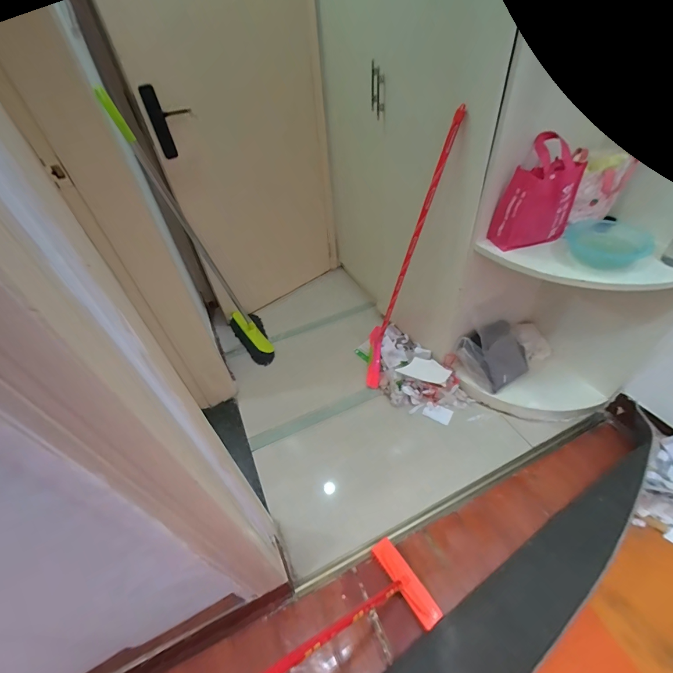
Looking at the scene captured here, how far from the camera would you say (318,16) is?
142.4cm

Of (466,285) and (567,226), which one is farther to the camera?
(466,285)

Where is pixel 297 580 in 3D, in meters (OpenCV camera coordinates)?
(-0.125, 0.781, 1.073)

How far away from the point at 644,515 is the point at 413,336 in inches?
40.20

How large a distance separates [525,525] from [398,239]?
1.583 metres

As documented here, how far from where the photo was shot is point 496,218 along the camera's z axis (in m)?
1.034

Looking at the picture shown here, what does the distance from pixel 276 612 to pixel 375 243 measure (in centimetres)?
185.6

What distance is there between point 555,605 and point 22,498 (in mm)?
1225

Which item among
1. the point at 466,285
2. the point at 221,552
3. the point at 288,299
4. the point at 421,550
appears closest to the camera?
the point at 221,552

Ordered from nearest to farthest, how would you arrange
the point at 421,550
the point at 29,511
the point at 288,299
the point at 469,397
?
the point at 29,511, the point at 421,550, the point at 469,397, the point at 288,299

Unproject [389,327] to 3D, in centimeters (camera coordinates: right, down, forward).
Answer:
(27.8, -4.7, 175.2)

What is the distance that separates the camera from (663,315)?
110.4 centimetres

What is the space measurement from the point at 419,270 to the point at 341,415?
27.92 inches

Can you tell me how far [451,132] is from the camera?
94.4 cm

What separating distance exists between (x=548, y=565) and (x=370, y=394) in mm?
830

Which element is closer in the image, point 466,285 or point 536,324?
point 466,285

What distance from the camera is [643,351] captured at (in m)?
1.210

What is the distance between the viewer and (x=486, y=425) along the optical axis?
143.8 cm

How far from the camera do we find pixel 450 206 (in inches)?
42.36

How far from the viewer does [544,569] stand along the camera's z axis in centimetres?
95.3

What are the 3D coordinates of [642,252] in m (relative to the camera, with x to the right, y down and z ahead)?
(0.835, -0.229, 0.915)

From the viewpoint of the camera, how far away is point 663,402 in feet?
3.926

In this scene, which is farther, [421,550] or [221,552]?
[421,550]
